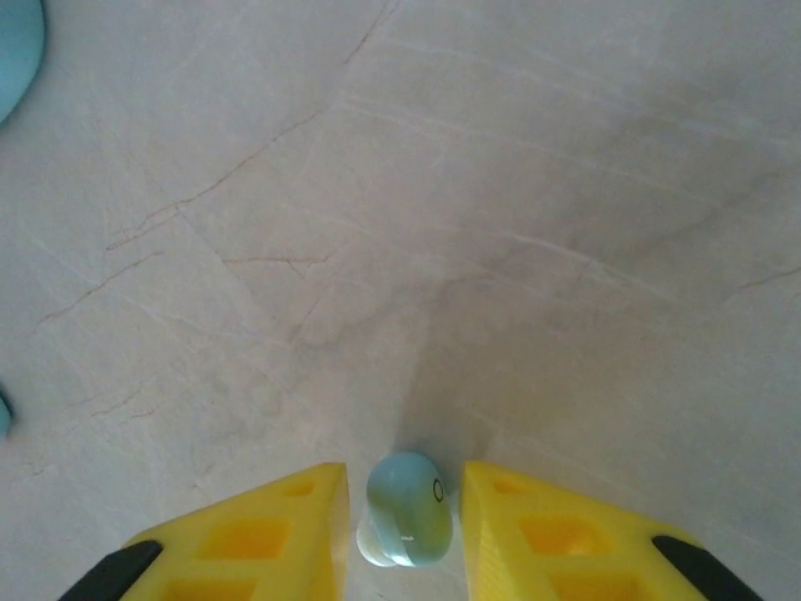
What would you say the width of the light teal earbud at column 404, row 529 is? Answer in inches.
0.6 in
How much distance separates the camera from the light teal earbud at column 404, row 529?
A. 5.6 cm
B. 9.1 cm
B
